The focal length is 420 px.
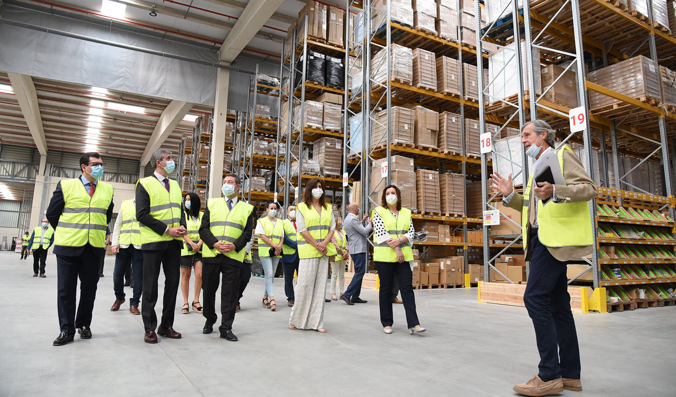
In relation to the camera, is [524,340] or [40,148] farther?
[40,148]

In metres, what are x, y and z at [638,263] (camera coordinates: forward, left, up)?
(7.88, -5.61, -1.22)

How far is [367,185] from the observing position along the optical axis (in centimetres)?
1076

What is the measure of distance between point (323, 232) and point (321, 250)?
218 mm

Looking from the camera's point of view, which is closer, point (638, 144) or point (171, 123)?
point (638, 144)

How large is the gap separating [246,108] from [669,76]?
586 inches

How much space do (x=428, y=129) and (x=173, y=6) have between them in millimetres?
11210

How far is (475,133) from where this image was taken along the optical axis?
1188cm

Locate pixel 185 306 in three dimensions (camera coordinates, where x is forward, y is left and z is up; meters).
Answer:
(6.11, 2.21, -1.57)

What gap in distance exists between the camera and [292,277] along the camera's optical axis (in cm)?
727

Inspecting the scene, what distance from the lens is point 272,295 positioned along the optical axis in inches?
266

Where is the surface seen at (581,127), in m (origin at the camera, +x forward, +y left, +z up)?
(6.66, -3.85, 1.13)

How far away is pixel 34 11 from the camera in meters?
15.7

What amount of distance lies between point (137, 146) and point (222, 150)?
18489 millimetres

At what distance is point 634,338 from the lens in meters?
4.70

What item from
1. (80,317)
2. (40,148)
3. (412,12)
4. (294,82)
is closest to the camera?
(80,317)

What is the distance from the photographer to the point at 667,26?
941cm

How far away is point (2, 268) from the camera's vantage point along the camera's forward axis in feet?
46.9

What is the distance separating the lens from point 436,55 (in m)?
12.9

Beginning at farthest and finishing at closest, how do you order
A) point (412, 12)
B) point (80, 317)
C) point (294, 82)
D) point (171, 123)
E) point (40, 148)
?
point (40, 148)
point (171, 123)
point (294, 82)
point (412, 12)
point (80, 317)

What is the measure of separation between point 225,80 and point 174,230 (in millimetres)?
15496

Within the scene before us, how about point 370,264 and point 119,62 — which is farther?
point 119,62

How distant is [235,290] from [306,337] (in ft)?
2.94
